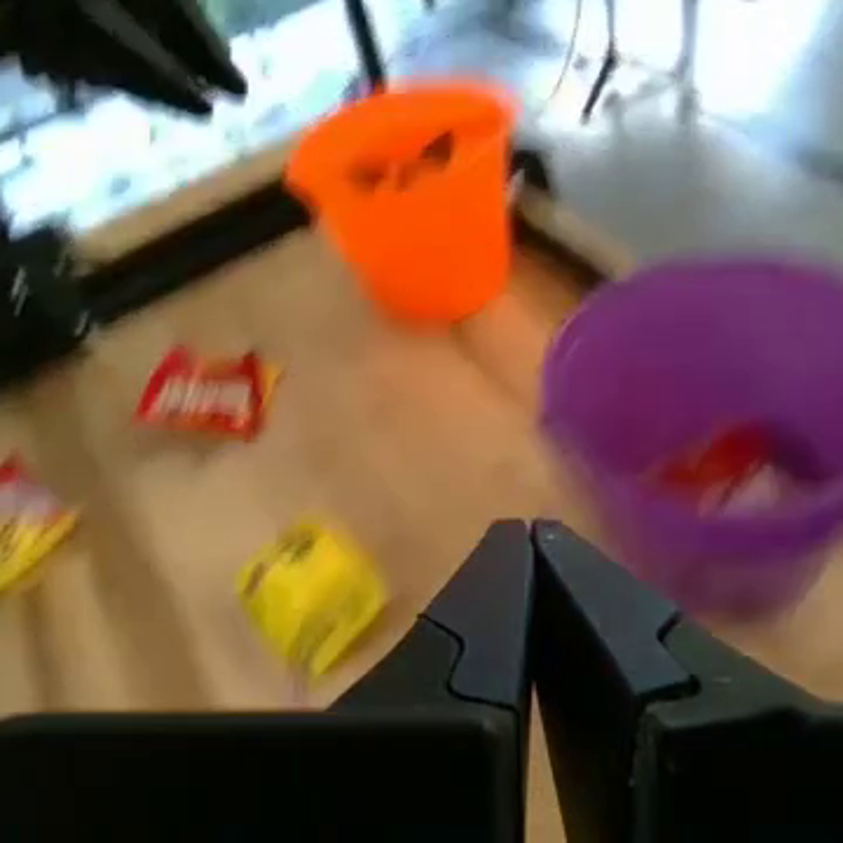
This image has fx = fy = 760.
Input: The yellow packet at (312, 588) width?
[a] 35 millimeters [b] 19 millimeters [c] 64 millimeters [d] 117 millimeters
Output: [c] 64 millimeters
